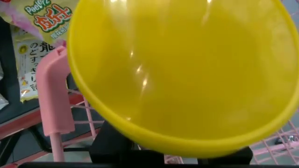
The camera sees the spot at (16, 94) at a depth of 40.7 centimeters.
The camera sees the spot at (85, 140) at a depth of 83.9 centimeters.
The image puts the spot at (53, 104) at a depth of 14.3 centimeters.
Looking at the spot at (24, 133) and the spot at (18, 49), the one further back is the spot at (24, 133).
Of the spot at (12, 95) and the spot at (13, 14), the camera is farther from the spot at (12, 95).
